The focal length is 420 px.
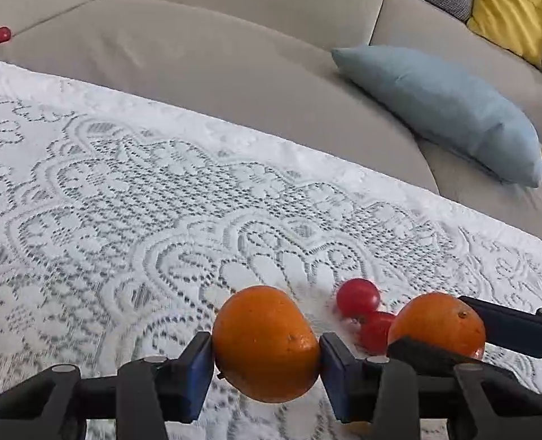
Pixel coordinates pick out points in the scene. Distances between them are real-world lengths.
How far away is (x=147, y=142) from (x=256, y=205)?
12.1cm

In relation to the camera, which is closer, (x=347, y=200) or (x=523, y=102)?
(x=347, y=200)

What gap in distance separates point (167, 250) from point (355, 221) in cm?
19.3

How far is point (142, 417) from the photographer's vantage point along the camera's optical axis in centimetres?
7.4

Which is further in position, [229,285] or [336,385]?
[229,285]

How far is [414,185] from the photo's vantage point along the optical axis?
1.875 ft

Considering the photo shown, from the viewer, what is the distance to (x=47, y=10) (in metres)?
0.647

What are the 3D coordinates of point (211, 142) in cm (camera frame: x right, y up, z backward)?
(-6.0, 7.9, -42.1)

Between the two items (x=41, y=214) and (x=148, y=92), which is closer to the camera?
(x=41, y=214)

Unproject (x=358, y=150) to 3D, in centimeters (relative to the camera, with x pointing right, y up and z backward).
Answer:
(12.0, 9.6, -56.3)

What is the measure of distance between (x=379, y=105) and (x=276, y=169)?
0.412m

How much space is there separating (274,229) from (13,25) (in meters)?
0.587

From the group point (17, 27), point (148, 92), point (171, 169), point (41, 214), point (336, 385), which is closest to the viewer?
point (336, 385)

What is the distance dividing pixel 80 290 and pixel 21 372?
0.065 m

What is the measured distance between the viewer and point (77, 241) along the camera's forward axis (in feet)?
0.831

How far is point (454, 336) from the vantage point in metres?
0.154

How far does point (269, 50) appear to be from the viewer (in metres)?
0.733

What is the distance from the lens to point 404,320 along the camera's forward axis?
0.546 ft

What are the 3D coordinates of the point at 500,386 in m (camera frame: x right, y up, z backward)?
(0.053, -0.037, -0.080)

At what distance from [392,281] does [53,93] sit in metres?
0.387

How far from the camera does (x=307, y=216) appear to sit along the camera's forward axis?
0.374m

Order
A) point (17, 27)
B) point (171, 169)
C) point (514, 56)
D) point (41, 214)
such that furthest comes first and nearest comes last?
point (514, 56) → point (17, 27) → point (171, 169) → point (41, 214)

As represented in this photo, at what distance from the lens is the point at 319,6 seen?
3.455 ft
